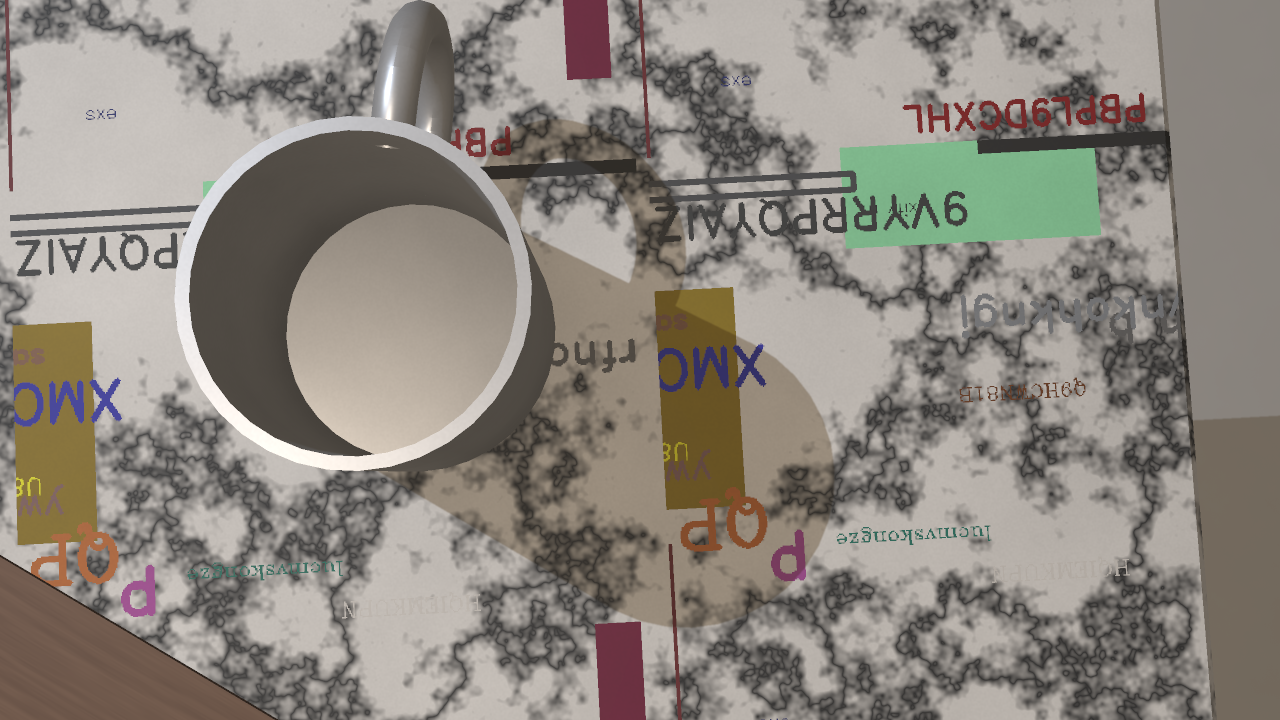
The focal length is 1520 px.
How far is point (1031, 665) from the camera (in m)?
0.402
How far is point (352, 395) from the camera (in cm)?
40.3
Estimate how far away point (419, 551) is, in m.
0.404
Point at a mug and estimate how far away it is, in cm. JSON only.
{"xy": [367, 282], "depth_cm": 40.5}
